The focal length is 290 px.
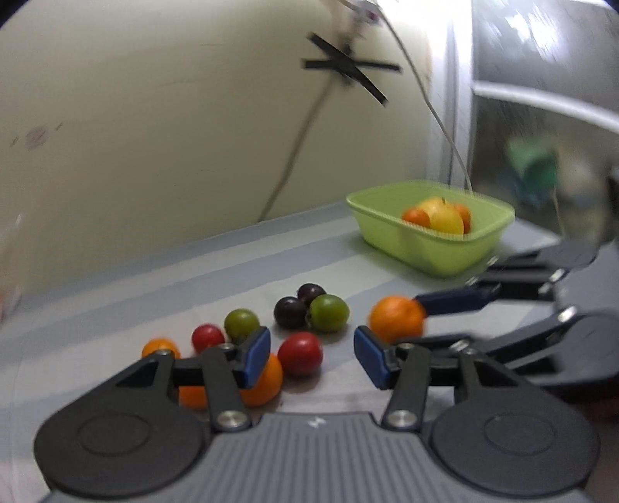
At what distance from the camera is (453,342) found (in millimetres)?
132

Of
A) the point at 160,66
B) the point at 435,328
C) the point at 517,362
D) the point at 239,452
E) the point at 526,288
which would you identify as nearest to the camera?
the point at 239,452

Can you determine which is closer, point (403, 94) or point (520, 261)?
point (520, 261)

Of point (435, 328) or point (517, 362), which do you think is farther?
point (435, 328)

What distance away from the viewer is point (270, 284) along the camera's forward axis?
28.4 cm

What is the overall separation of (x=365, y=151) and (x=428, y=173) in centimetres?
21.9

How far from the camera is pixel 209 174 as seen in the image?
390 millimetres

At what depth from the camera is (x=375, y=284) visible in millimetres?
276

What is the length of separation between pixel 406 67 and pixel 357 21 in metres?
0.20

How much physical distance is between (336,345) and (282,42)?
43.7 centimetres

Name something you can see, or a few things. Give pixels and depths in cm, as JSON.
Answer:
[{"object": "glossy lime plastic tub", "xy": [445, 255], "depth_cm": 25.2}, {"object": "yellow fruit", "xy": [445, 217], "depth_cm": 28.1}, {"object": "cream wall", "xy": [155, 116], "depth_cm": 30.8}]

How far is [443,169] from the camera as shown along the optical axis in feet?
2.04

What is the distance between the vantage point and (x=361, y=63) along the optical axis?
43.0 cm

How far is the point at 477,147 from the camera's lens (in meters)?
0.56

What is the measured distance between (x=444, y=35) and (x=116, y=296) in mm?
781

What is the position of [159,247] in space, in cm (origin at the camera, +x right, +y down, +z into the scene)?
(-23.9, -2.9, 38.9)

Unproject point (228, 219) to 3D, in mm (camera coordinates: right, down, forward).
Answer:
(-141, -73, 439)

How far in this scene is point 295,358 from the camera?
0.559ft
